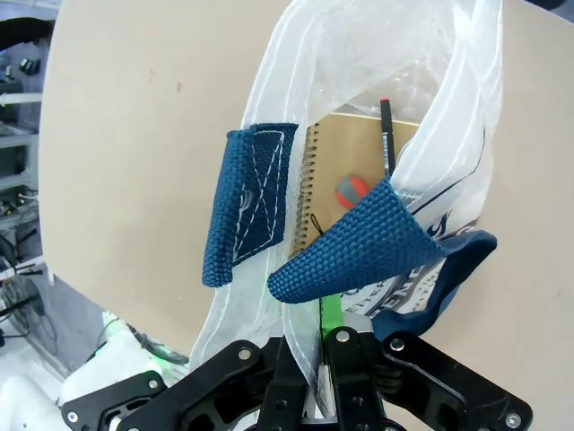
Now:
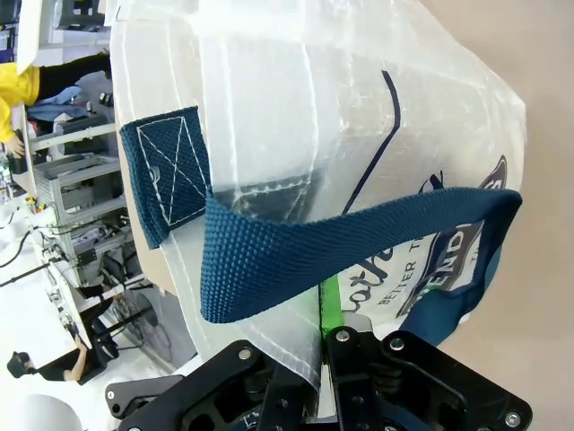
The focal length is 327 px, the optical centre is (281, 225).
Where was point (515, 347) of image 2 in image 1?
hidden
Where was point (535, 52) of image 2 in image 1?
[506, 110]
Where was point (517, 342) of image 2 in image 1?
hidden
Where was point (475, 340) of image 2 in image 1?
hidden
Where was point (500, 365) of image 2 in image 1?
hidden
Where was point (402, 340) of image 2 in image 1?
on the gripper
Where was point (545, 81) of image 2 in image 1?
[509, 137]
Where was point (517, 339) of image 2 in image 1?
hidden
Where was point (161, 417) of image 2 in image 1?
on the gripper
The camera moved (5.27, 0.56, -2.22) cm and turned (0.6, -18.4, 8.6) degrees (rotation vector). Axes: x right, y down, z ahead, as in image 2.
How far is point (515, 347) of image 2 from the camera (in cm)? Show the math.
In image 1: hidden, so can't triangulate
Estimated depth ~ 30.6 cm
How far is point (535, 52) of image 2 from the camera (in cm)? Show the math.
In image 1: (506, 110)
Lens distortion: too large to triangulate
Estimated depth ~ 22.1 cm
